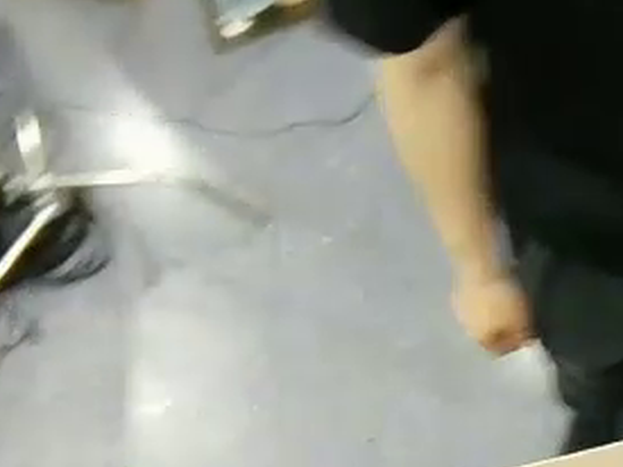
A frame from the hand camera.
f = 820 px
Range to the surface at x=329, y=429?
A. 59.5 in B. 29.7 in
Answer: A.
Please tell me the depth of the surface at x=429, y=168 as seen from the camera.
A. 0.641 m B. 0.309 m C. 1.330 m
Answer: A.
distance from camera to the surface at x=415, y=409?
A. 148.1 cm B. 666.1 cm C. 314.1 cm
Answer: A.
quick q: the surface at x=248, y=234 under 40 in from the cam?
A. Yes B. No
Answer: B.
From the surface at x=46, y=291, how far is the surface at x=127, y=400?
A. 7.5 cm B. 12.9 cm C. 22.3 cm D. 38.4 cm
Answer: D.
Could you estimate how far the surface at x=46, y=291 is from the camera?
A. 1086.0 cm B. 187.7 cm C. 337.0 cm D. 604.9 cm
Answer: B.
